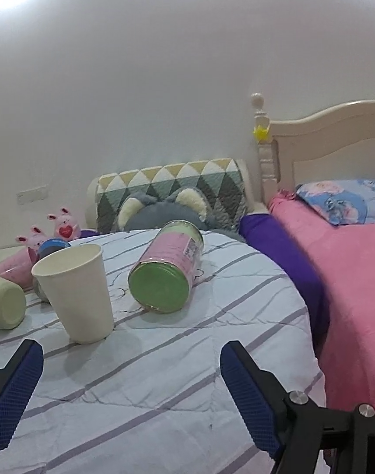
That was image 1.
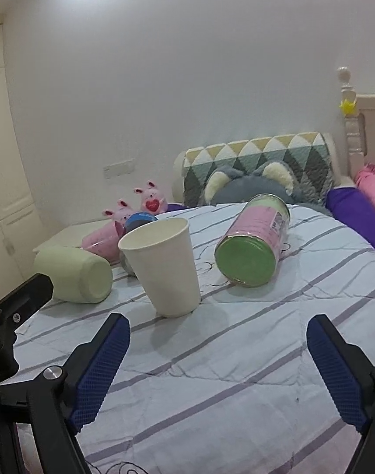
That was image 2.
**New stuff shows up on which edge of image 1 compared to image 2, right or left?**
right

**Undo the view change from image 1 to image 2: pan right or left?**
right

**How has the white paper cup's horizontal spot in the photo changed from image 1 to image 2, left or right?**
right

